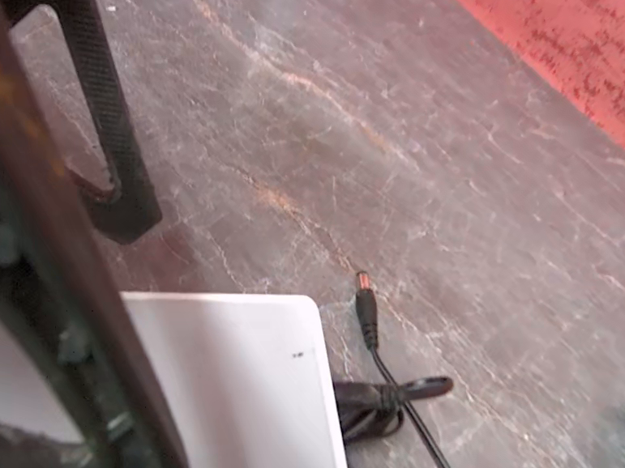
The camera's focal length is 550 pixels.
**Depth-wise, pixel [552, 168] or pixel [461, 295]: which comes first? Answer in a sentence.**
Pixel [461, 295] sits closer.

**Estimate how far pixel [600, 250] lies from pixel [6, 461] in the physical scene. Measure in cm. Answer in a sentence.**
It comes to 36.3cm.

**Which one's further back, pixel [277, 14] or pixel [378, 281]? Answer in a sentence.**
My answer is pixel [277, 14].

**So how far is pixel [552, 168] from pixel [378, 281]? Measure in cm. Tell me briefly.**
Roughly 21.0cm.

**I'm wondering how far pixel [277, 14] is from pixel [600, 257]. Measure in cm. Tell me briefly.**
Best guess: 26.0cm.

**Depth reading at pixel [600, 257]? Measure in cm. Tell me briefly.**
About 35.1cm from the camera.

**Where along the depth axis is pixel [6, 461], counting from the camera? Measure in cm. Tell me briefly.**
About 6.4cm.

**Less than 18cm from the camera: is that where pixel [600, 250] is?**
no

